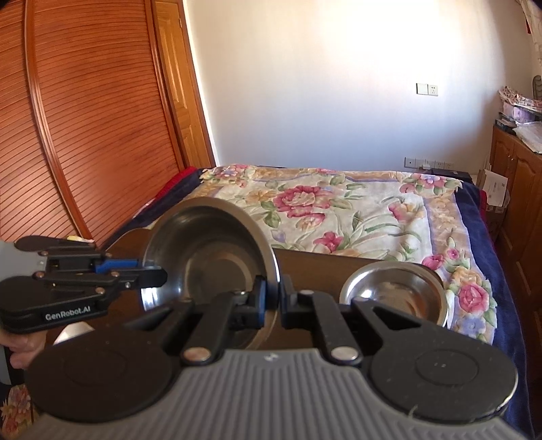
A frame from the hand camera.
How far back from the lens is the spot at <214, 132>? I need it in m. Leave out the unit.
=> 2.308
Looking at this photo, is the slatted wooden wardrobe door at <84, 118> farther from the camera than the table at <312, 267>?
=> Yep.
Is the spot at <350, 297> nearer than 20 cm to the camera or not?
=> Nope.
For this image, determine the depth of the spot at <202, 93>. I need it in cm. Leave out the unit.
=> 211.1
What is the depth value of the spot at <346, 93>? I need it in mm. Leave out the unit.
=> 1670
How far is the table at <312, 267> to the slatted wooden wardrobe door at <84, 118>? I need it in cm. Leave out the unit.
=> 104.7
